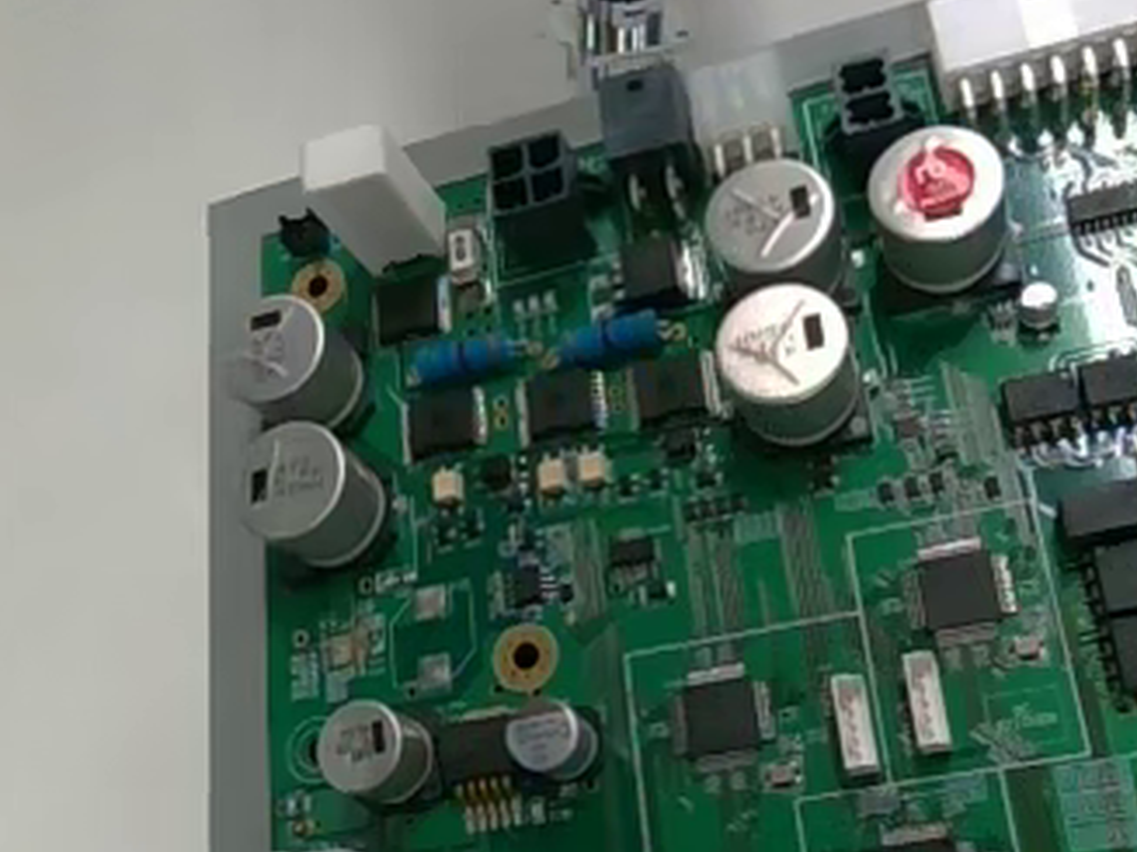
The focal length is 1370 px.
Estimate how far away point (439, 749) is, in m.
0.190
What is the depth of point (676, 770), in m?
0.182
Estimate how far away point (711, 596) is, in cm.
18.8
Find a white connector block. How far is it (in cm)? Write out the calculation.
Pixel: (366, 196)
Endpoints: (324, 136), (417, 257)
Span in the image = sqrt((417 - 324)^2 + (257 - 136)^2) = 153 px
Real span: about 2.4 cm
Distance = focal length * real span / span in the image = 1370 * 2.4 / 153 = 21.5 cm
